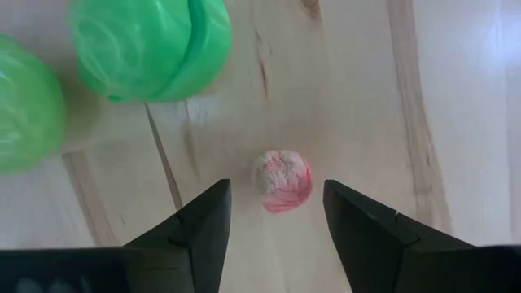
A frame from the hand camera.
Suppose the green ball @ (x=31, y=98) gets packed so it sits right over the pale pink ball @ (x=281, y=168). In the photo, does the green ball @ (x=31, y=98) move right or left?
Right.
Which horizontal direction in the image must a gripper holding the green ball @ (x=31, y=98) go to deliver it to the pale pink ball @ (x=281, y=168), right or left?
Right.
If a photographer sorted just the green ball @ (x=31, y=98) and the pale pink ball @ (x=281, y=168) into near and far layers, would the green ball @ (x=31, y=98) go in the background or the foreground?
The foreground.
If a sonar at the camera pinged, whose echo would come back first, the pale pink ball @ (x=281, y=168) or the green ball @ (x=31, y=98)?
The green ball.
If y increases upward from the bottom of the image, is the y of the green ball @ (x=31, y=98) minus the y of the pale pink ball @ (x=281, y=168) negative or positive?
Positive.
